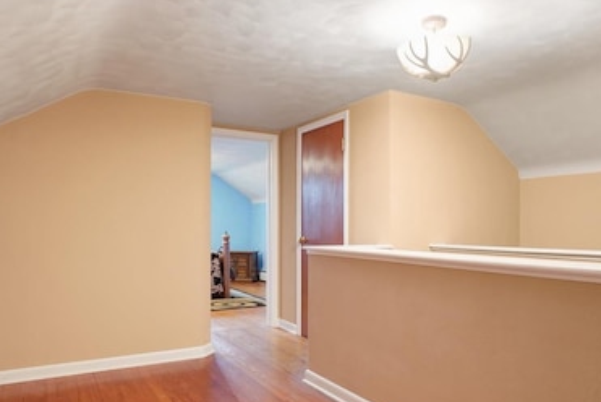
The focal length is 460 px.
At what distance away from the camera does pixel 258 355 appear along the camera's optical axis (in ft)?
13.0

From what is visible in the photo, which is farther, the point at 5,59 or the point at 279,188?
the point at 279,188

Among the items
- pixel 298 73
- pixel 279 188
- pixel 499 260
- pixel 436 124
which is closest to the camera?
pixel 499 260

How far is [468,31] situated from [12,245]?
11.0ft

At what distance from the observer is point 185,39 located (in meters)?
2.77

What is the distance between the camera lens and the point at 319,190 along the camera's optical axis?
4.45 metres

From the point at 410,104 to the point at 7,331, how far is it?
344cm

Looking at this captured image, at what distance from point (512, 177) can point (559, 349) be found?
3.14 metres

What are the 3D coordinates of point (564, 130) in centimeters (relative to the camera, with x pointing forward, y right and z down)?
(369, 223, -59)

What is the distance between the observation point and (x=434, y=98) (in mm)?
3879

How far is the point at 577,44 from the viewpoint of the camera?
2.65 meters

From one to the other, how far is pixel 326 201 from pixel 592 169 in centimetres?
239

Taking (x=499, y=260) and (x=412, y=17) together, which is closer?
(x=499, y=260)

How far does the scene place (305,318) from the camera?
4.56m

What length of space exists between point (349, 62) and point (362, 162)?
1.06m

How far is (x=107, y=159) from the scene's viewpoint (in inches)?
150

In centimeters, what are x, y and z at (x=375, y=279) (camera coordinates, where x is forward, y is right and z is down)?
(264, 45, 46)

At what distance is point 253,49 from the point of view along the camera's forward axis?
2.89m

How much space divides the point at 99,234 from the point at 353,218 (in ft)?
6.64

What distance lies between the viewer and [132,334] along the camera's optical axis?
3793mm

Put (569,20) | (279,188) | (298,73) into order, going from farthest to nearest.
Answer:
(279,188) > (298,73) > (569,20)

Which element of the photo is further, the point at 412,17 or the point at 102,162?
the point at 102,162

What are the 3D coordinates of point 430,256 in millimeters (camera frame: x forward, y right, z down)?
(2213, 647, 278)
